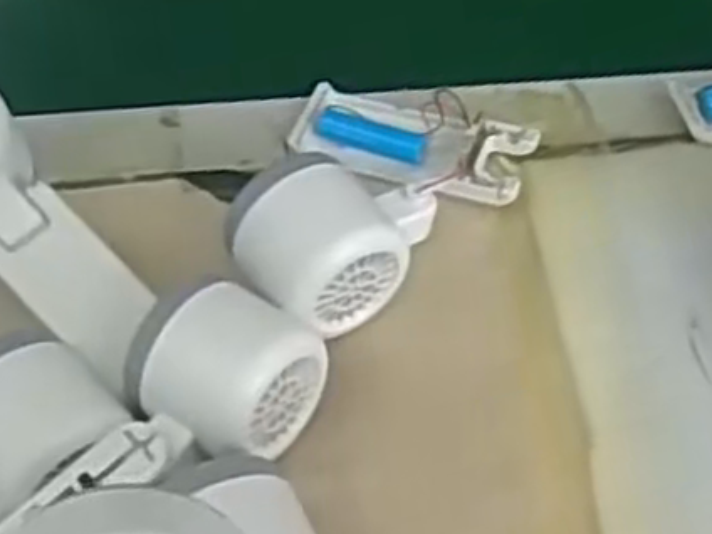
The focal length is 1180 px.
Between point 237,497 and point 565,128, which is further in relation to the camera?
point 565,128

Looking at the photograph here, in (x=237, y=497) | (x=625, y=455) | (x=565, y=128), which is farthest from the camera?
(x=565, y=128)

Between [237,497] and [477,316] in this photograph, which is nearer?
[237,497]

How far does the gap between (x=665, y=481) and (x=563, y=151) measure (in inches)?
6.24

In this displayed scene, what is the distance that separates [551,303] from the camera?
1.567 ft

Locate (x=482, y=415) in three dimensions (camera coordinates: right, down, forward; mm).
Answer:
(50, 58, 456)

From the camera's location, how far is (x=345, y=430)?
0.455 m

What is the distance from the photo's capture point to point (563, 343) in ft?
1.535

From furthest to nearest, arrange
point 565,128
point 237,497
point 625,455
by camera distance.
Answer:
point 565,128
point 625,455
point 237,497

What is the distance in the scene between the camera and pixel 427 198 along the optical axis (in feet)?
1.591

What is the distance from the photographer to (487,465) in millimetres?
445

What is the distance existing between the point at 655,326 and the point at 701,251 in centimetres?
4.2

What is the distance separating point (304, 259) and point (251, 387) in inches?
2.32

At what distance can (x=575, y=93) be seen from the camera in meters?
0.542

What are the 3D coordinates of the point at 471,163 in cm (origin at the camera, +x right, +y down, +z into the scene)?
(5.0, -4.4, 50.3)

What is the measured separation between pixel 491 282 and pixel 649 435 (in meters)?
0.091

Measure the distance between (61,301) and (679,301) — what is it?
24.7 centimetres

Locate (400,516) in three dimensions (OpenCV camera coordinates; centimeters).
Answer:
(1.7, 9.2, 43.5)

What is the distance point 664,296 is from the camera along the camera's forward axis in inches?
18.82

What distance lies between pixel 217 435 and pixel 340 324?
0.236ft

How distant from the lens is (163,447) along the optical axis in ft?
1.339

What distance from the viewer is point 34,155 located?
1.725 ft

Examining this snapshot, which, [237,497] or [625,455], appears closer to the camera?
[237,497]
